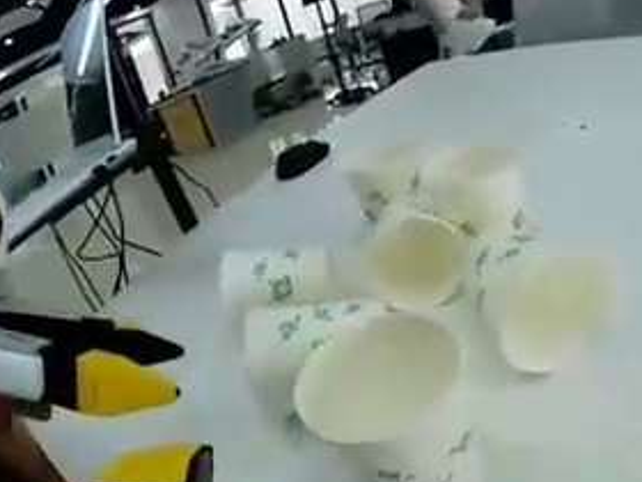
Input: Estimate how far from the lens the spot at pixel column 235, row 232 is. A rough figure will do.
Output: Close to 63 cm.
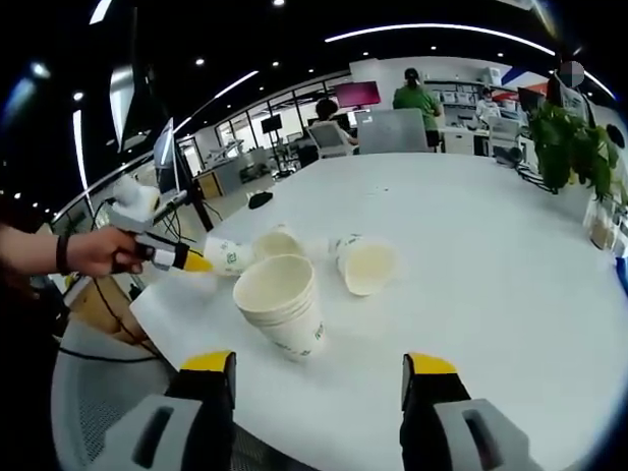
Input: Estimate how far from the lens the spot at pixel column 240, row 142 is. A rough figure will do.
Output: Close to 472 cm.
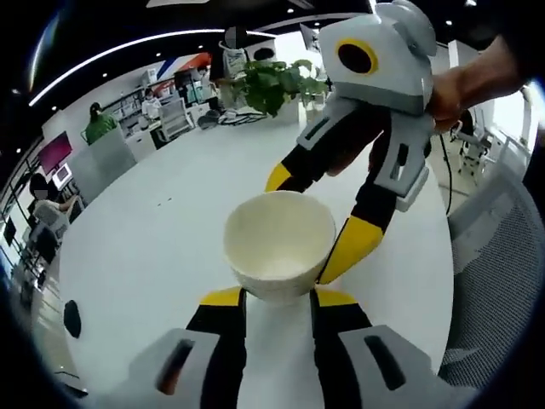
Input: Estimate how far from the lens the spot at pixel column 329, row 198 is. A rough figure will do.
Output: Close to 32 cm.
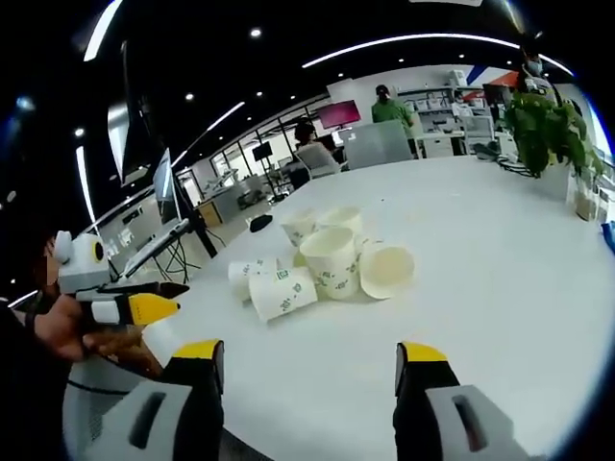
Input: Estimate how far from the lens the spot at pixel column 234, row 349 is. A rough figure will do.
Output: Close to 25 cm.
